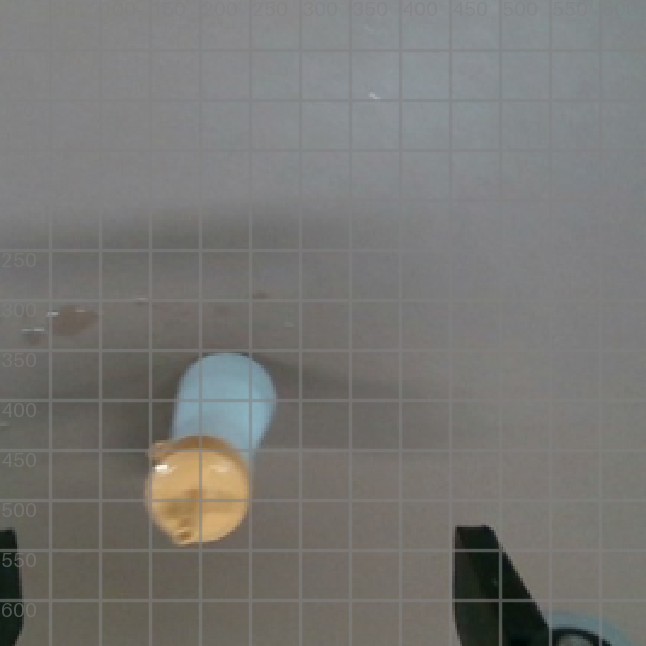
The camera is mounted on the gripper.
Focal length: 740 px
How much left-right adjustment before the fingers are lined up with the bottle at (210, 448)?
2.8 cm to the left or so.

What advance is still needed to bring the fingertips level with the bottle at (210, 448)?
About 21.5 cm, forward only.

